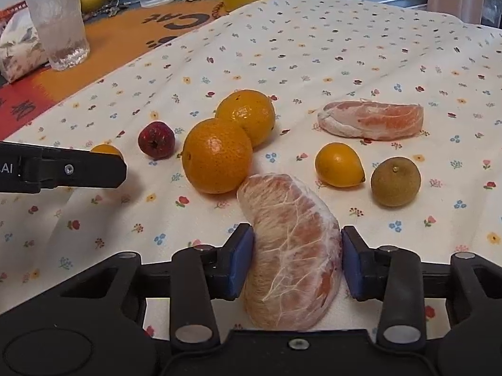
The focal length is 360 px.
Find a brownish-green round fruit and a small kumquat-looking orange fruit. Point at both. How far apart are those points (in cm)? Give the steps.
Brownish-green round fruit: at (396, 182), depth ≈ 17.7 cm
Small kumquat-looking orange fruit: at (339, 165), depth ≈ 19.3 cm
Gap across the image ≈ 2.9 cm
Depth gap = 19.3 − 17.7 = 1.6 cm
Distance = √(gap across the image² + depth gap²) = √(2.9² + 1.6²) = 3.3 cm
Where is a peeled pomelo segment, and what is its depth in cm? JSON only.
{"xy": [294, 252], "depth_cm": 12.8}
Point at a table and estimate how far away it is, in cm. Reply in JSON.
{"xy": [336, 48], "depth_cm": 35.3}
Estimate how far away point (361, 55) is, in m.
0.334
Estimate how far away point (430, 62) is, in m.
0.302
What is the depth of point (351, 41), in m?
0.365
